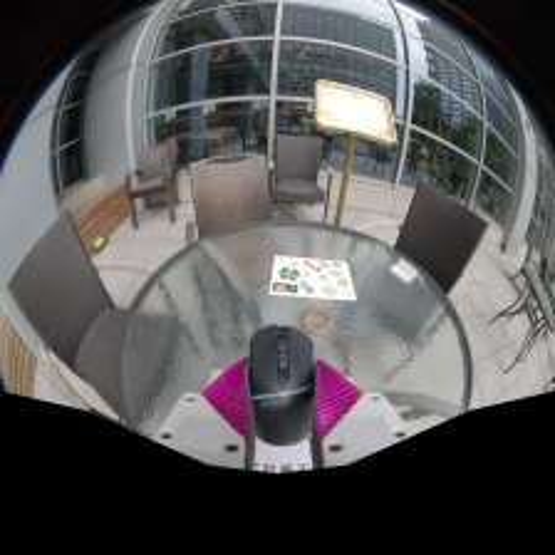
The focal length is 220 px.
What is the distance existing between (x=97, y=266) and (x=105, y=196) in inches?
79.33

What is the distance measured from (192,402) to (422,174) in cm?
361.5

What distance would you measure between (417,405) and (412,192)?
10.417 feet

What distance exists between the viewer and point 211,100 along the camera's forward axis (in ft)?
6.37

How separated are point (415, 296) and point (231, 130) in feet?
9.29

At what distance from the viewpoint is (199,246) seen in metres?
0.66

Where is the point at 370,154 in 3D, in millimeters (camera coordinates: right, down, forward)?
(1282, -1690, 2459)

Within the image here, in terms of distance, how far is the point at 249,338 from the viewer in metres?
0.43

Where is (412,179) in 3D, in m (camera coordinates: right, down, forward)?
(2.019, -1.457, 2.540)

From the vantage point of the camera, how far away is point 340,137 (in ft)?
7.91

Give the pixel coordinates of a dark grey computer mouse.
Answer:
(278, 372)

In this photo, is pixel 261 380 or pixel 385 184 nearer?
pixel 261 380

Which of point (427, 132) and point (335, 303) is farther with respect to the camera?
point (427, 132)

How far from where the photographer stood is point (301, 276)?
577 millimetres

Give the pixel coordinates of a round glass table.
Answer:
[199,310]

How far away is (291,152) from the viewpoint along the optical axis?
7.036ft

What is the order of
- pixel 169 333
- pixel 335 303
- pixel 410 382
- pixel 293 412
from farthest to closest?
pixel 335 303, pixel 169 333, pixel 410 382, pixel 293 412

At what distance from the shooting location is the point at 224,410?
86 mm

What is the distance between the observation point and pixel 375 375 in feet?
1.21
